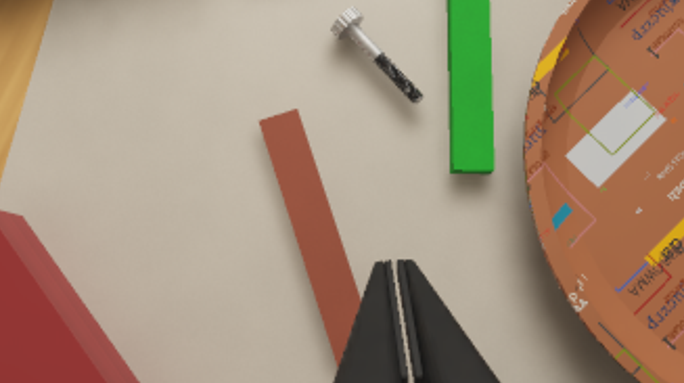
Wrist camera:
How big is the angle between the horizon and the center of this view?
81°
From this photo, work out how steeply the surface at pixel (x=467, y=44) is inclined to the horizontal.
0°
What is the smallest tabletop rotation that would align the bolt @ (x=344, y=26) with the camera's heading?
42°
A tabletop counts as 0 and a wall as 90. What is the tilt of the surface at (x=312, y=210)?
0°
